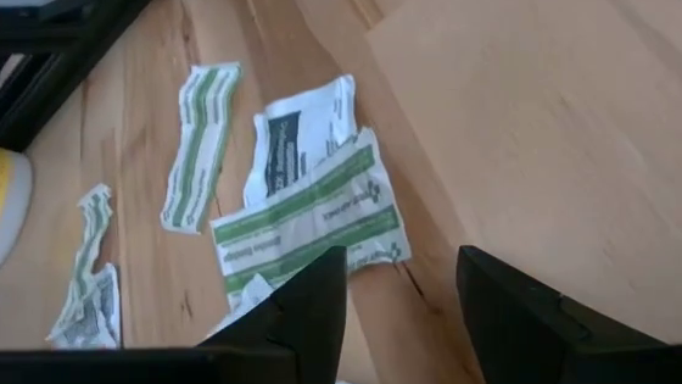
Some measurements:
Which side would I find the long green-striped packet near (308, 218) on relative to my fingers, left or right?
Left
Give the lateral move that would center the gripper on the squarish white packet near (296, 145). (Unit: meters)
0.039 m to the left
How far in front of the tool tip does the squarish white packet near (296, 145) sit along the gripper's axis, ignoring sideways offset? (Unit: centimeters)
5.8 cm
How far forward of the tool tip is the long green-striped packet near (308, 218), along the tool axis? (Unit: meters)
0.035 m
